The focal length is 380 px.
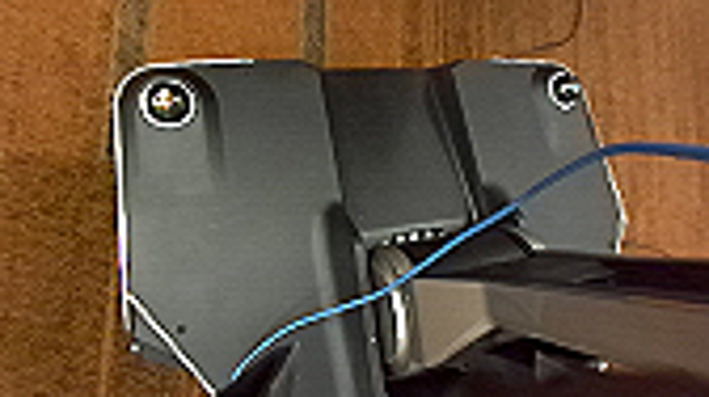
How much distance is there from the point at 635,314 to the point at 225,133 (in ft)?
1.280

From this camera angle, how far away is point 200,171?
40.9 cm

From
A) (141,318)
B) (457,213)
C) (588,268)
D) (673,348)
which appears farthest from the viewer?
(457,213)

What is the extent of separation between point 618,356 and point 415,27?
2.647ft

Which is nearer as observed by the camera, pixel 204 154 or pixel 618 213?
pixel 204 154

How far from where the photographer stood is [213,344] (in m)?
0.378

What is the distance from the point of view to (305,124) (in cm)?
45.1

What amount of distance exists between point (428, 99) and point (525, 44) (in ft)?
1.802

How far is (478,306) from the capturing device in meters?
0.274

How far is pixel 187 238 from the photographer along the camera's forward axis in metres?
0.393

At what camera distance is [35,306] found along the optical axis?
591 millimetres

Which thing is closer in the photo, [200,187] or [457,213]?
[200,187]

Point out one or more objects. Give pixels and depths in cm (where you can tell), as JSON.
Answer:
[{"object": "wide dark grey plate", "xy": [225, 213], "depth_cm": 40.6}, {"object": "thin blue cable", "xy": [529, 196]}]

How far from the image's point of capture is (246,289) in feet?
1.293

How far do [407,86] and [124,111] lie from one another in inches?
14.19

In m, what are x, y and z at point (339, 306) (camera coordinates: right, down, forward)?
(-0.015, 0.111, 0.394)

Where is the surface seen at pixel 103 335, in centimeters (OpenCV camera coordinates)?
(-40.1, 22.0, 61.2)

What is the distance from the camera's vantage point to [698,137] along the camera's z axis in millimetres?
1092
